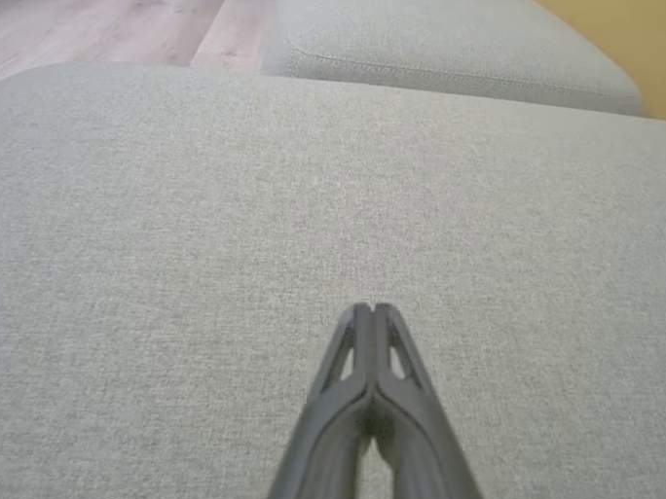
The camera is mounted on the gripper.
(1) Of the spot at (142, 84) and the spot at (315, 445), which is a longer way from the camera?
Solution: spot at (142, 84)
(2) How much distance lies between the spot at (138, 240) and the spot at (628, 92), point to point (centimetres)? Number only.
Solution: 73.7
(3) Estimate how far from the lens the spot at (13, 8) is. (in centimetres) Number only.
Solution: 166.8
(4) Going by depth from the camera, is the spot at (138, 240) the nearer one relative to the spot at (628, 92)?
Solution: yes
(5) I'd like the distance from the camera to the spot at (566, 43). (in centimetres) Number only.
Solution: 74.7
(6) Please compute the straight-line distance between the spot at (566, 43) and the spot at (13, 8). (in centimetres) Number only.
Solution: 177.3
